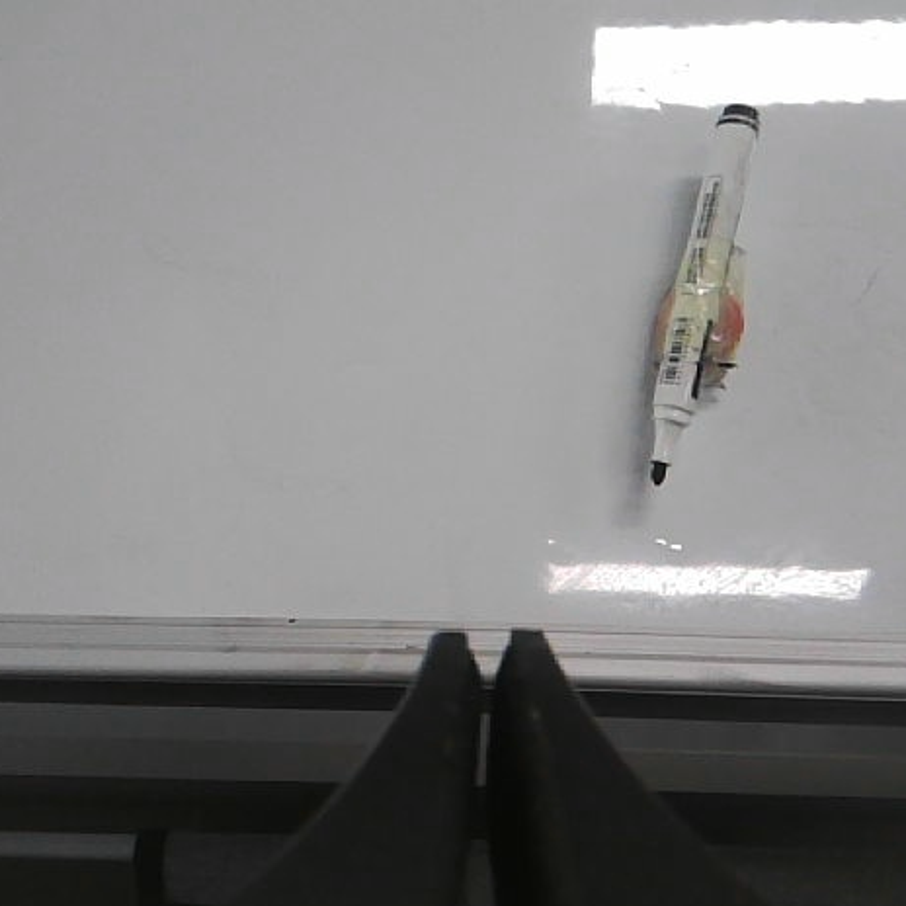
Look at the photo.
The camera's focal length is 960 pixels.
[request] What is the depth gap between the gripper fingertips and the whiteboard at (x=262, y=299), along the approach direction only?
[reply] approx. 24.9 cm
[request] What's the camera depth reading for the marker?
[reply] approx. 32.5 cm
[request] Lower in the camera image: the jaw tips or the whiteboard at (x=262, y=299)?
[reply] the jaw tips
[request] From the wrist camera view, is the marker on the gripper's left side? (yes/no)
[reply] no
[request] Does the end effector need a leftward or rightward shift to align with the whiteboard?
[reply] left
